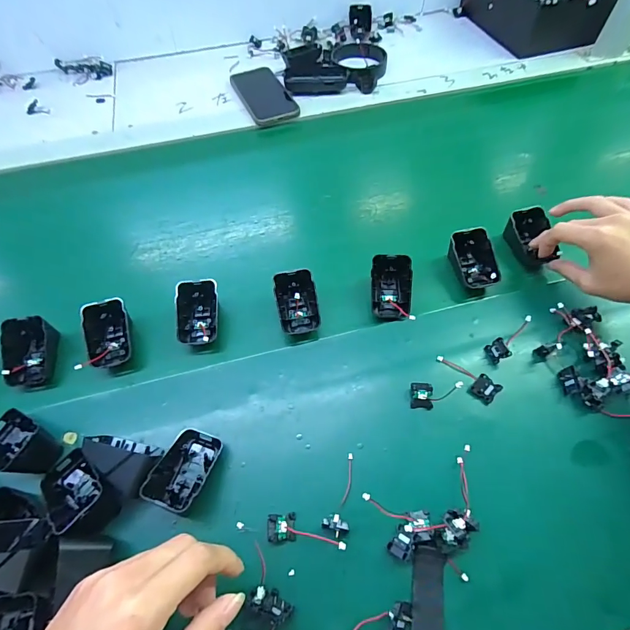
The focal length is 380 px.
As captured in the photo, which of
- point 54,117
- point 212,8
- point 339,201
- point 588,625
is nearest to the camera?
point 588,625

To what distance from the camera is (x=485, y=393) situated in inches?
14.71

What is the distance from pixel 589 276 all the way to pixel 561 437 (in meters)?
0.163

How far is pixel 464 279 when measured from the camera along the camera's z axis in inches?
17.45

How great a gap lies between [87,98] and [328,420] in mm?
698

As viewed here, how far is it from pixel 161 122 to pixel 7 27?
349 millimetres

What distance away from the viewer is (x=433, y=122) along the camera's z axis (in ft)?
2.911

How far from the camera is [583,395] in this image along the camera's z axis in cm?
37.6

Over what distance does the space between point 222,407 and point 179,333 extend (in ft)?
0.308

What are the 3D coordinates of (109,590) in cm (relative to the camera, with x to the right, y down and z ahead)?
(-11.2, 15.1, 20.9)

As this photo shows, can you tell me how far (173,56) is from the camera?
0.754m

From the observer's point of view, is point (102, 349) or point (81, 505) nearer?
point (81, 505)

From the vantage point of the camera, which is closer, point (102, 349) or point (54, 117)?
point (102, 349)

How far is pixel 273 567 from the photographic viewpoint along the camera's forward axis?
1.035 feet

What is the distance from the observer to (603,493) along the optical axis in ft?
1.098

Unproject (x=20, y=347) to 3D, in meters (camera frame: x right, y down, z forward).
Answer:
(-0.310, 0.035, 0.403)

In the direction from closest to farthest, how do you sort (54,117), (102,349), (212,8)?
(102,349) < (54,117) < (212,8)

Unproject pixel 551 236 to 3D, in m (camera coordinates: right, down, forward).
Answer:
(0.253, -0.083, 0.409)

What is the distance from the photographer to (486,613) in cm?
29.9

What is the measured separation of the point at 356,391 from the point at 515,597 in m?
0.204

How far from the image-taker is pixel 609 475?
340 millimetres

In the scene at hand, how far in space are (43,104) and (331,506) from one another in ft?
2.578
